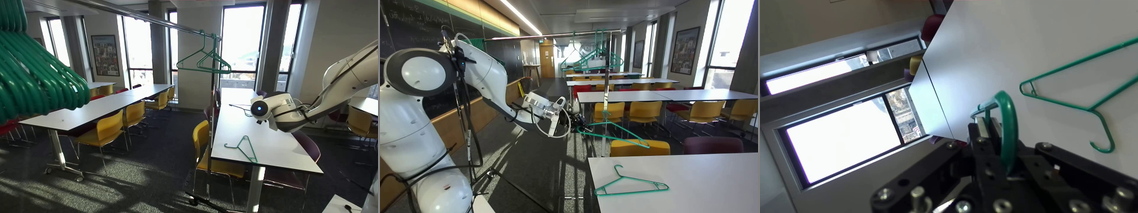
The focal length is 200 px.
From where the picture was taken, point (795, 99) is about 2.93 meters away.
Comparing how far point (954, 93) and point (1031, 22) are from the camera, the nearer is point (1031, 22).
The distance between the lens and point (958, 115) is 1.41 meters.
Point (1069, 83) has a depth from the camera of 0.52 meters.
